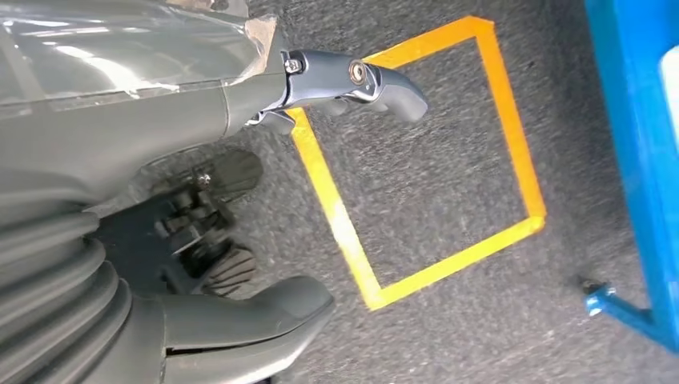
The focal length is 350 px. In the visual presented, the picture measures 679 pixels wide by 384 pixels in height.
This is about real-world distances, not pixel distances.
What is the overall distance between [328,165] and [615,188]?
2.423 feet

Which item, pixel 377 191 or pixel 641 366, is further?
pixel 641 366

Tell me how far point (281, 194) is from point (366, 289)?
0.28 m

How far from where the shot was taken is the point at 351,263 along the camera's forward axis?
0.72m

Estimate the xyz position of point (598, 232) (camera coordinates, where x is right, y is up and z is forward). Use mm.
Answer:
(658, -95, 872)

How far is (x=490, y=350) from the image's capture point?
0.86 metres

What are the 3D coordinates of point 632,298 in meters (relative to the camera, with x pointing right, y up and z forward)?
(0.813, -0.287, 0.950)

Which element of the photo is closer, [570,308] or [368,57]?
[368,57]

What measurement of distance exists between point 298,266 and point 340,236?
10.5 centimetres

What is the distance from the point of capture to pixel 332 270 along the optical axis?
2.344 ft

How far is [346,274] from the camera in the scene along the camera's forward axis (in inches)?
28.43

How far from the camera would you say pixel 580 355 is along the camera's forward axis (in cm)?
95.1

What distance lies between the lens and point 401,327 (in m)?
0.78

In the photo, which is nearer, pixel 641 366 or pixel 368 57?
pixel 368 57

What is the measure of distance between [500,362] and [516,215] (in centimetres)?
38.8

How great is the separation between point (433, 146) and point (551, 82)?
1.036 feet

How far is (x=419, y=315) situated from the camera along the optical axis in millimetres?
786

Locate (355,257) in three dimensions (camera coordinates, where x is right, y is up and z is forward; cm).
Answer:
(3.1, -12.9, 71.8)

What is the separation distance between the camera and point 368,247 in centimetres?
72.0

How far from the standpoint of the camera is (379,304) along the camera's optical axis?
755 millimetres

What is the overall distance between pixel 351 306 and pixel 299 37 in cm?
54.5
